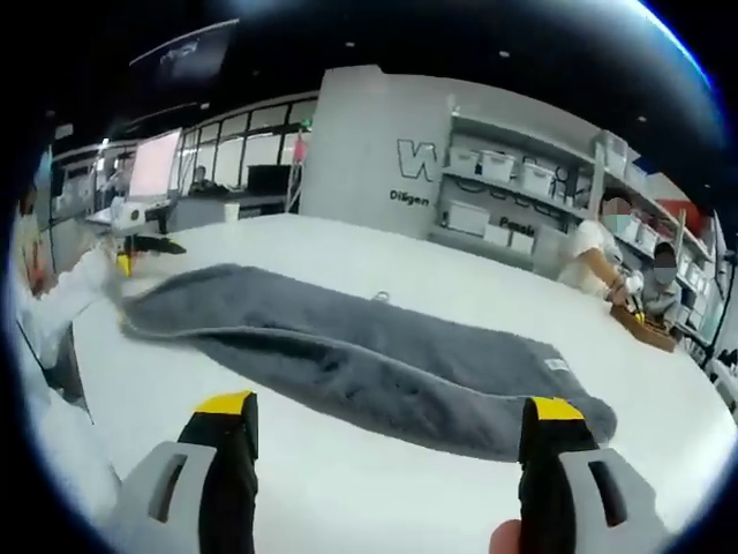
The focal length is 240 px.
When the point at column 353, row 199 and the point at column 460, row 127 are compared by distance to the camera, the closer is the point at column 460, row 127.
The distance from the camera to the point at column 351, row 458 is sixteen centimetres.
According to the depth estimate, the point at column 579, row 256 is ninety-six centimetres from the camera.
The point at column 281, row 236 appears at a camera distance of seventy-nine centimetres.
